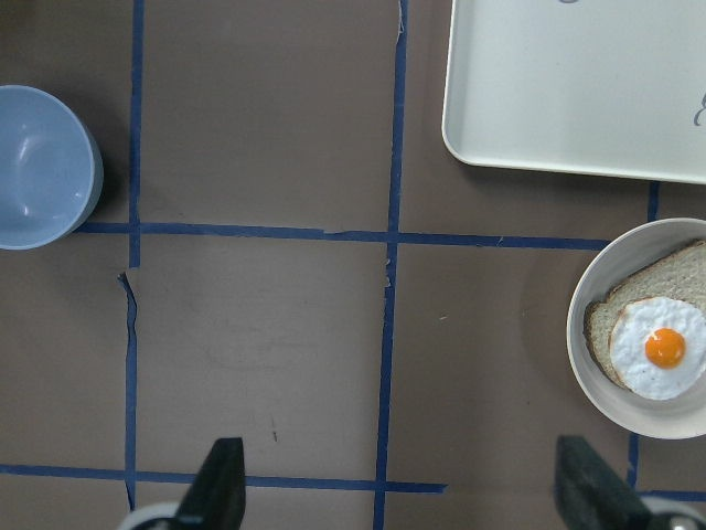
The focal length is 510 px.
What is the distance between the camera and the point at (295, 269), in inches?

Estimated at 19.0 in.

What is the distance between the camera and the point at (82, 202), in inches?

Estimated at 18.5 in.

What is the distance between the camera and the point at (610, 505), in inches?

Estimated at 4.5 in.

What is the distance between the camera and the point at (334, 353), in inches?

Estimated at 19.1 in.

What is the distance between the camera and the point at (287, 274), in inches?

Estimated at 19.0 in.

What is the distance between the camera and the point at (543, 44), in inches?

Estimated at 18.4 in.

